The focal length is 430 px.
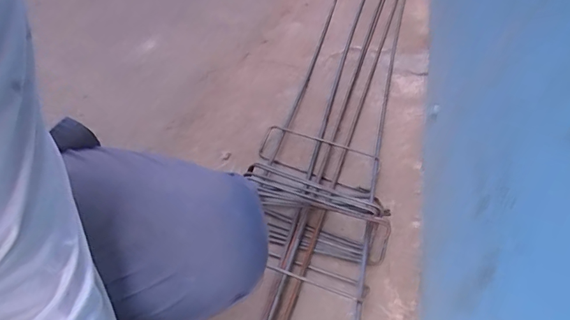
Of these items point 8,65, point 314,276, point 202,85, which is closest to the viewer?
point 8,65

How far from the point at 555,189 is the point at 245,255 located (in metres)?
0.911

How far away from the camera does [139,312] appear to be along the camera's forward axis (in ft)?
1.183

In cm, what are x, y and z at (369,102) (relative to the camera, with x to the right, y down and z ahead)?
(21.4, -14.5, 110.0)

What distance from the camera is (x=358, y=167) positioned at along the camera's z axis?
0.886 metres

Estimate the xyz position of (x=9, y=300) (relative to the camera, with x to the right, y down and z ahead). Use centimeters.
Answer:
(-17.2, 8.8, 27.1)

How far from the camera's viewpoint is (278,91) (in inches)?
42.84

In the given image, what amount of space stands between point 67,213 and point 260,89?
0.842 metres

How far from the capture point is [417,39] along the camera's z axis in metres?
1.342

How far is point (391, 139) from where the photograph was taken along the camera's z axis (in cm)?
100.1

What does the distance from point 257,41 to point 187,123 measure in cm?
43.4

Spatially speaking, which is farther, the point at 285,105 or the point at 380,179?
the point at 285,105

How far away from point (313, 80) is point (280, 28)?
0.283 m

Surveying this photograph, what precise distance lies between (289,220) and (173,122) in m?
0.377

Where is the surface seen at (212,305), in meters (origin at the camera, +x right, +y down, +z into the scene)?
(-0.063, 0.126, 0.377)

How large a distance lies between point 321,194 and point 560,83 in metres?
0.478

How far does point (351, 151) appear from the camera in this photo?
35.56 inches

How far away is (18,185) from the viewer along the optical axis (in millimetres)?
250

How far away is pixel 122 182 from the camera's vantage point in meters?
0.367

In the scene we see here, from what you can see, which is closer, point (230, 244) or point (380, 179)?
point (230, 244)

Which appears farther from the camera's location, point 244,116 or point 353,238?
point 244,116

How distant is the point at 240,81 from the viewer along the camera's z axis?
115.3 centimetres

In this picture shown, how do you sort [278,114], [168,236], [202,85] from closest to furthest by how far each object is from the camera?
[168,236], [278,114], [202,85]
